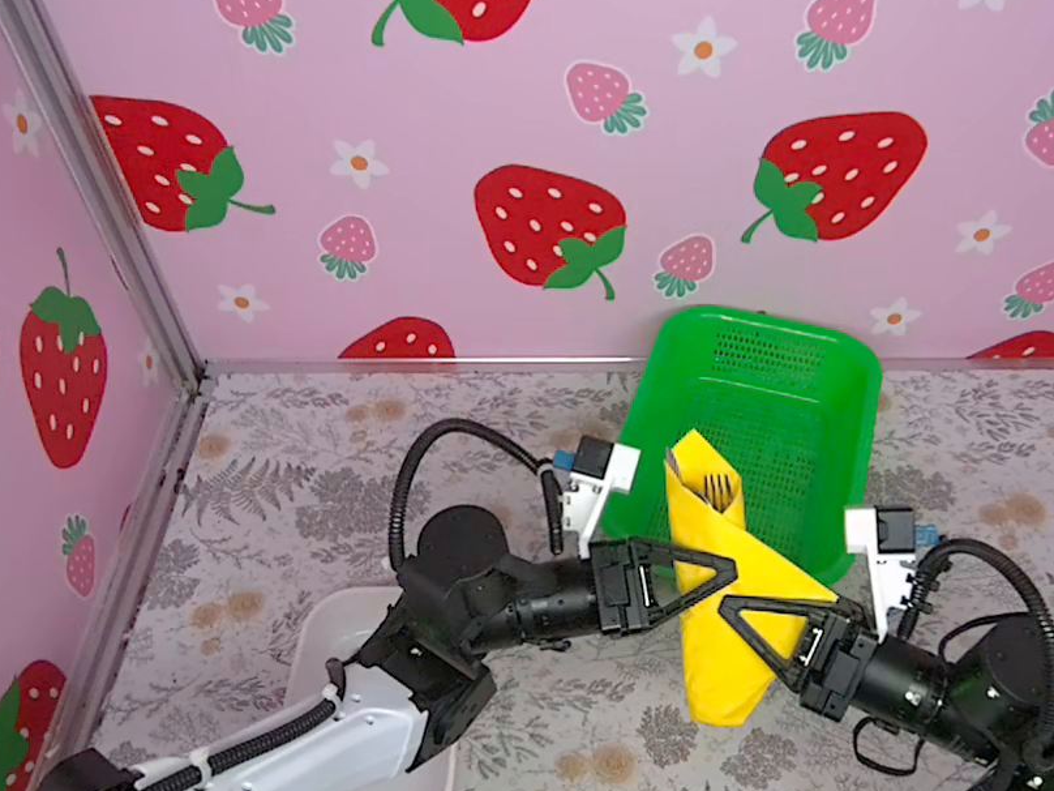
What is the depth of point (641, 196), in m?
1.095
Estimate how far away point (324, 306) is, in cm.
120.9
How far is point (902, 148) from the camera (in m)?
1.053
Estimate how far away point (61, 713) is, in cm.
98.8
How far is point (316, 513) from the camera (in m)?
1.097
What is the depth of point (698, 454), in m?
0.713
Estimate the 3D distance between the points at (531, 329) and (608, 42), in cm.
37.8
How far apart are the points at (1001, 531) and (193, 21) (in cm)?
100.6
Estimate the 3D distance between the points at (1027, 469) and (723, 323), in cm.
40.3
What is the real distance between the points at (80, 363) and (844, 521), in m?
0.839
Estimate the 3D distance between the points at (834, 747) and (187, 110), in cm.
93.4
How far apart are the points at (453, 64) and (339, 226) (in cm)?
25.3
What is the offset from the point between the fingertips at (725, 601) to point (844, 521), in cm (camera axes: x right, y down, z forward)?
7.8, -5.9, -2.9
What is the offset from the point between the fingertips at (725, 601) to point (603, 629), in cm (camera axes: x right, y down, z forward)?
-8.9, 1.1, -5.1
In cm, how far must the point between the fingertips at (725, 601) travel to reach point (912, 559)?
13.2
